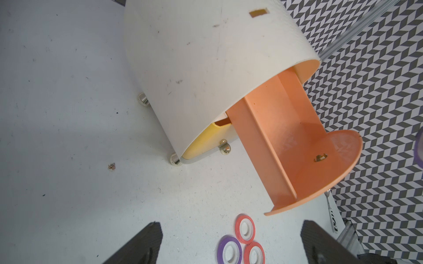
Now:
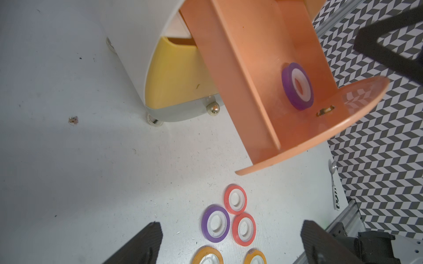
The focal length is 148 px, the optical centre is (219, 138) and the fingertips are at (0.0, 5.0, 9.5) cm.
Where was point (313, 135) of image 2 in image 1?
[319, 186]
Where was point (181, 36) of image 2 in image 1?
[222, 118]
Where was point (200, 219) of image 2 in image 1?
[215, 251]
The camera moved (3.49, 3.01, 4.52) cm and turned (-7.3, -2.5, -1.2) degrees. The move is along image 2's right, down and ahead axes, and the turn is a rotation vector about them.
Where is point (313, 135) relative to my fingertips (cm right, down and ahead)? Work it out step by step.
In image 1: (319, 186)
Lens distortion: small, but non-square pixels can throw off triangulation
Depth ≈ 8.8 cm
Right of the camera = (x − centre x) × depth ÷ focal length = (313 − 219) × 8.8 ÷ 148 = 5.6 cm
Down from the camera = (y − centre y) × depth ÷ focal length = (135 − 138) × 8.8 ÷ 148 = -0.2 cm
From the fingertips = (right, down, depth) − fingertips = (5.6, -0.2, 8.8) − (0.0, 5.0, 9.5) = (5.6, -5.2, -0.7) cm
Between the fingers? no
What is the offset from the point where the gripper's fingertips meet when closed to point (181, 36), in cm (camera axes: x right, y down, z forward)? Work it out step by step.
In image 1: (222, 118)
Lens distortion: small
With the camera's turn undone = (222, 118) rotated by (7.3, 2.5, 1.2) degrees = (229, 98)
Parallax in y = 98 − 36 = 62 px
Pixels from centre = 98 − 138 = -40 px
Depth = (focal length × move down − pixels from centre × move ahead) ÷ parallax = (148 × 3.01 − (-40) × 4.52) ÷ 62 = (445.48 − (-180.8)) ÷ 62 = 626.28 ÷ 62 = 10.1 cm
Right of the camera ≈ -2.6 cm
Down from the camera ≈ -6.6 cm
From the fingertips = (right, down, depth) − fingertips = (-2.6, -6.6, 10.1) − (0.0, 5.0, 9.5) = (-2.6, -11.6, 0.6) cm
Between the fingers? no
